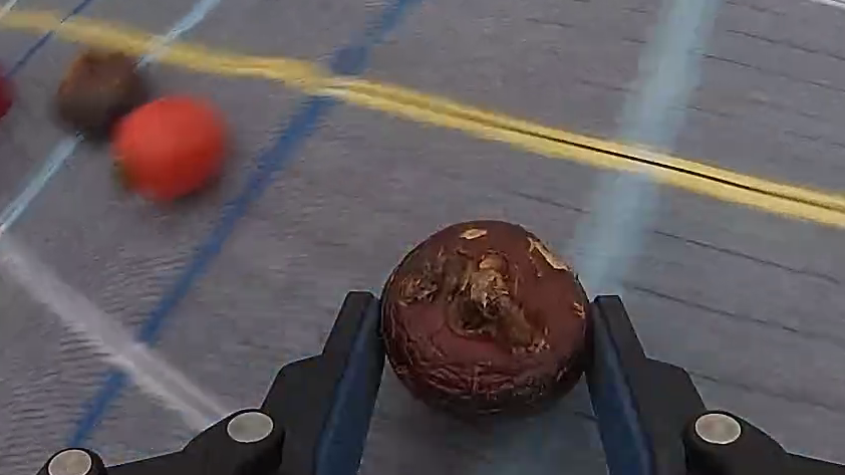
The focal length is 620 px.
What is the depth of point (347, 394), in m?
0.089
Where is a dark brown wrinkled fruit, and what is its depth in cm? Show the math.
Position in the image: (486, 321)
Opposite edges: (381, 322), (586, 314)
Size in the image = √((586 - 381)² + (322 - 314)²) = 205 px
Real size ≈ 3.8 cm
Distance = focal length · real size / size in the image = 620 · 3.8 / 205 = 11.5 cm
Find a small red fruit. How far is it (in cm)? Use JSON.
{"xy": [168, 145], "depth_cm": 16.5}
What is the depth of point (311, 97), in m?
0.204
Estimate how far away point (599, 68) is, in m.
0.195
